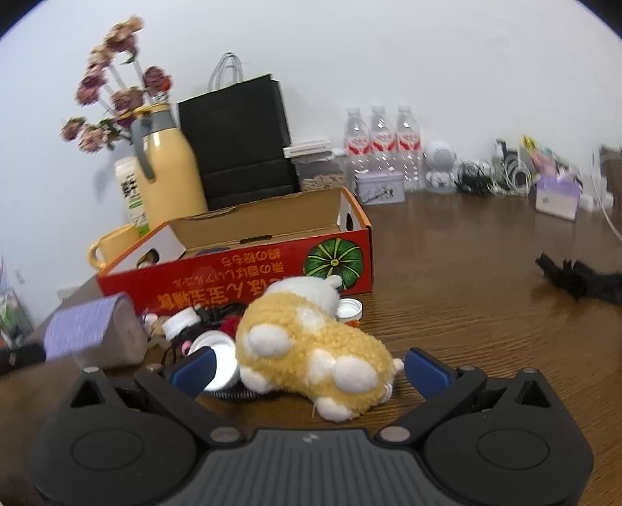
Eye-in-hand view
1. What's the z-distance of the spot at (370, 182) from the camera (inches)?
23.0 inches
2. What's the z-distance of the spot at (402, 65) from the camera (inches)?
21.8 inches
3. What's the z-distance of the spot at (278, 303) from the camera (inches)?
6.7 inches
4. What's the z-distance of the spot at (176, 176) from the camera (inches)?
19.7 inches
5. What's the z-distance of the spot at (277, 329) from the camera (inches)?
6.1 inches
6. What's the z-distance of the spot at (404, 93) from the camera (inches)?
23.3 inches
